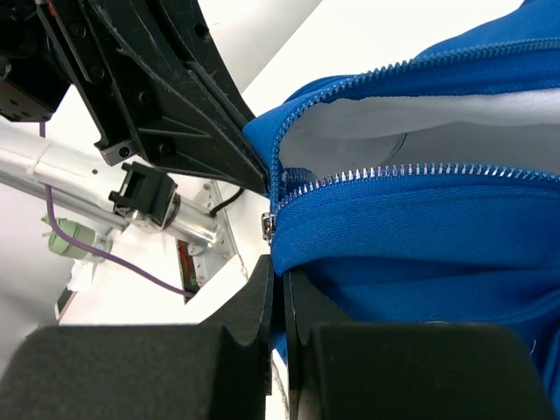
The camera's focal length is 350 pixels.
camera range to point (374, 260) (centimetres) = 11.9
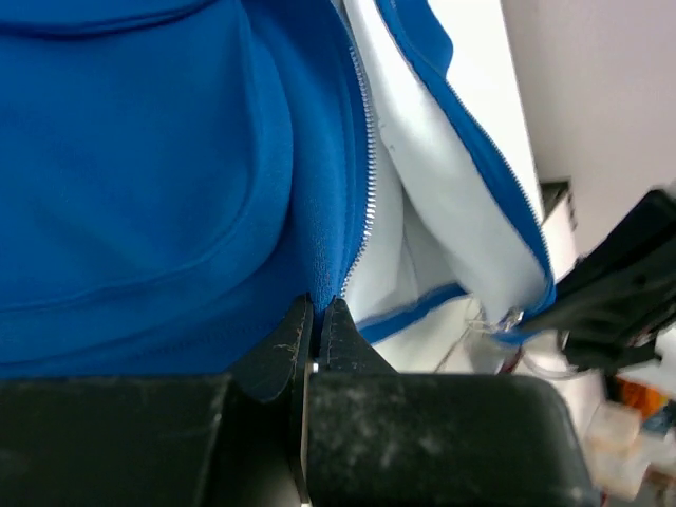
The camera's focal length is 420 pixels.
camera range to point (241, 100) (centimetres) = 20.4
